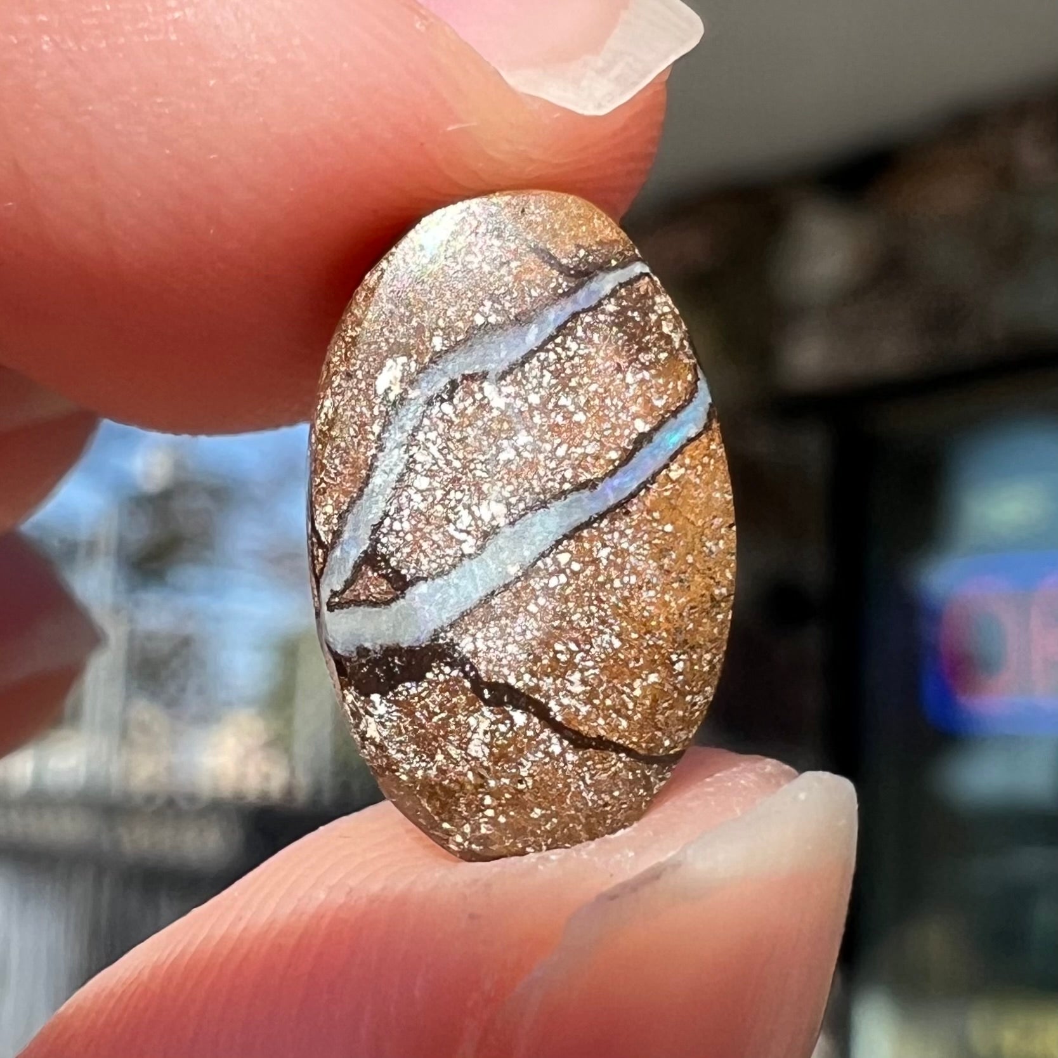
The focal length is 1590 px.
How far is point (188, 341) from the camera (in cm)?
5.7
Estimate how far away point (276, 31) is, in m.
0.047
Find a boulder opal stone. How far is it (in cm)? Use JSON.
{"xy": [522, 525], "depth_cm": 4.4}
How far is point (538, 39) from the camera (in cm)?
4.9
